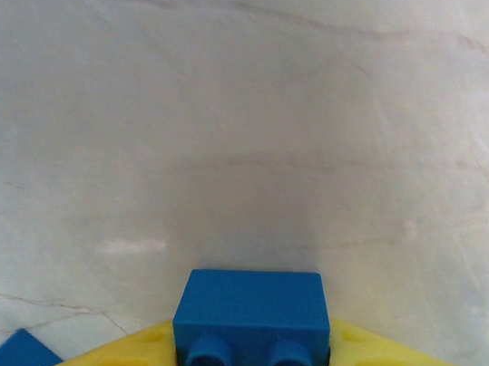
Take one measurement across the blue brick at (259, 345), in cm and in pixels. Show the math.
Physical size ≈ 3.2 cm
Edges: (175, 345), (328, 345)
Size in pixels = 328 - 175 = 153 px
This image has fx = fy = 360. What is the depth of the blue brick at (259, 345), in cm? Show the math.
Distance = focal length * physical size / size in pixels = 360 * 3.2 / 153 = 7.5 cm
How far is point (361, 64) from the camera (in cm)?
6.8
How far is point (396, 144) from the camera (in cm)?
7.3
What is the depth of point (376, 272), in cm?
8.5
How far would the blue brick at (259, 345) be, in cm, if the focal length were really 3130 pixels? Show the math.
Distance = focal length * physical size / size in pixels = 3130 * 3.2 / 153 = 65.5 cm
